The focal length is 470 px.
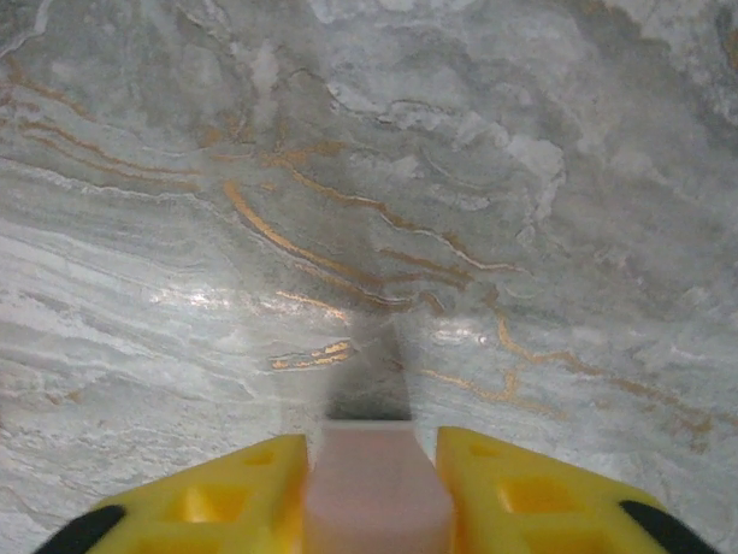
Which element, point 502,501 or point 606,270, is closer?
point 502,501

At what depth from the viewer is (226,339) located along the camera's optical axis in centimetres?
12.7

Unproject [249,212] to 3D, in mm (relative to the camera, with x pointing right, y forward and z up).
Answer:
(-28, 111, 15)

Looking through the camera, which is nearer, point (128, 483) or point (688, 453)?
point (688, 453)

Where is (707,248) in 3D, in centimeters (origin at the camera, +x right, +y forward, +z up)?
(7.5, 10.4, 0.6)

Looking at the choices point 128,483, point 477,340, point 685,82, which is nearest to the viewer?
point 685,82

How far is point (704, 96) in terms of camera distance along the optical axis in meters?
0.092

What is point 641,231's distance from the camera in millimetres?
104

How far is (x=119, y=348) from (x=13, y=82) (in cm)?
7.0

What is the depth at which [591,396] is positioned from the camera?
0.123 meters

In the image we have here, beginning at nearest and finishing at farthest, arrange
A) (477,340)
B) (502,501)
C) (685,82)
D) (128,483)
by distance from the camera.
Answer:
(502,501) → (685,82) → (477,340) → (128,483)

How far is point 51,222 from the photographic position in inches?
4.63

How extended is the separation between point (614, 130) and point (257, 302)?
0.299 ft

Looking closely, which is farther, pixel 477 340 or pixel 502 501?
pixel 477 340

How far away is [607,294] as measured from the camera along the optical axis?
11.1cm

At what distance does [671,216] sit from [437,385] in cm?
6.8

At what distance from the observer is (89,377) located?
0.138 meters

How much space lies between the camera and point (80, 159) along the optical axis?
0.110m

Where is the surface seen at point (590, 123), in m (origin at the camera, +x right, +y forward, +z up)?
(0.045, 0.096, 0.032)

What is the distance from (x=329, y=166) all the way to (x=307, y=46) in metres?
0.025

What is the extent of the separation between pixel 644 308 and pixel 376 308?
0.210 ft

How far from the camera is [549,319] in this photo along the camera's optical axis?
0.115 m
